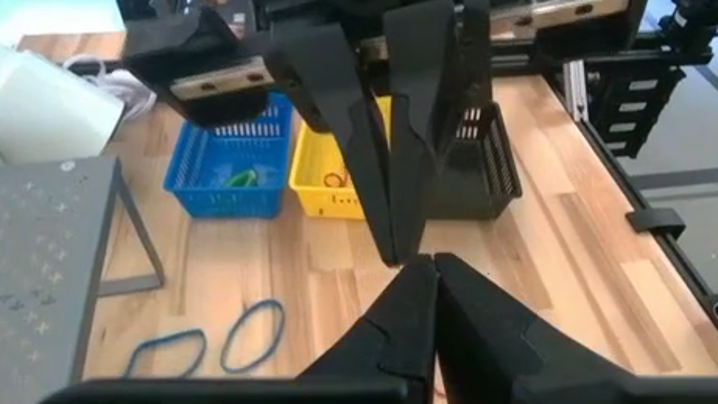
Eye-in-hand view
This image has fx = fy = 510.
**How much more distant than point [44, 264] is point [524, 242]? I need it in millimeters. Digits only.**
206

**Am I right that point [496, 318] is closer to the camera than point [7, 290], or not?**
yes

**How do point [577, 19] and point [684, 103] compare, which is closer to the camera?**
point [577, 19]

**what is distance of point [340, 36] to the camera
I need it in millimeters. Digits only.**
158

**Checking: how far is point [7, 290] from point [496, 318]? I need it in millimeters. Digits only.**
310

